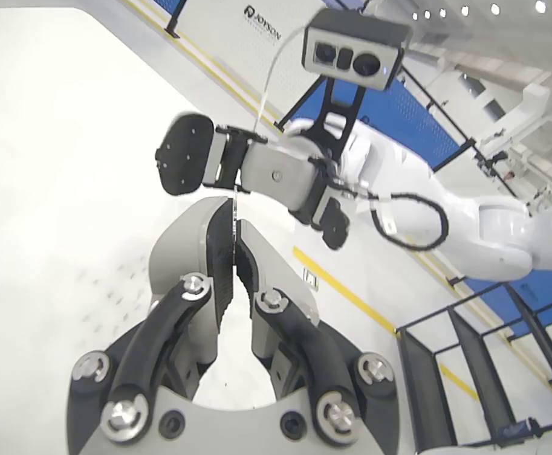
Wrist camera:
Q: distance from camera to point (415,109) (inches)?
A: I'd estimate 106.2 in.
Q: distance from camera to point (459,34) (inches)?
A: I'd estimate 248.5 in.
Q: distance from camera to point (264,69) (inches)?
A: I'd estimate 108.9 in.
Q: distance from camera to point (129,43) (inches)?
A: I'd estimate 77.0 in.
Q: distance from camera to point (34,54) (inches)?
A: I'd estimate 13.0 in.
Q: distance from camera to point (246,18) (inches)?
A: I'd estimate 98.0 in.
